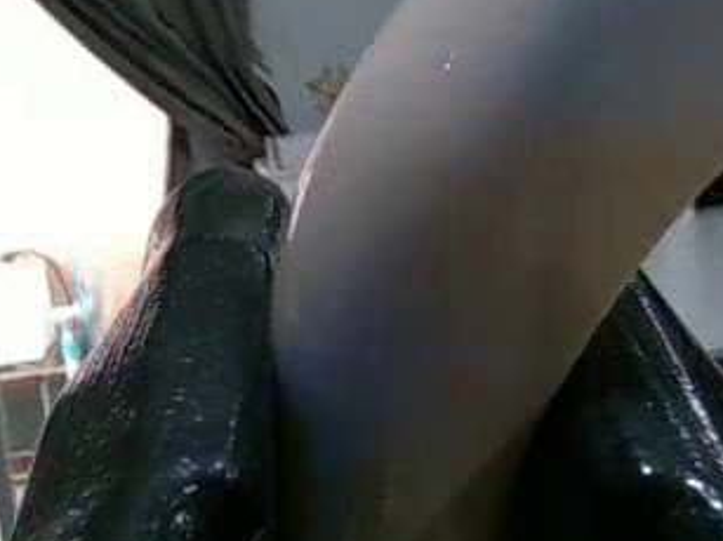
- How far does the camera sit from the spot at pixel (168, 297)? [mm]
- 65mm
- What is the Euclidean distance between the spot at pixel (648, 339) and the spot at pixel (314, 497)? [mm]
- 25mm
- Say whether the spot at pixel (140, 337) is located less than 110mm from the camera that shot this.
- yes
- How far is it from the spot at pixel (140, 337) over to the spot at pixel (168, 297)? [mm]
- 4mm
- Could you tell me how far apart the spot at pixel (651, 177) and the spot at pixel (326, 401) really are? [mm]
- 25mm
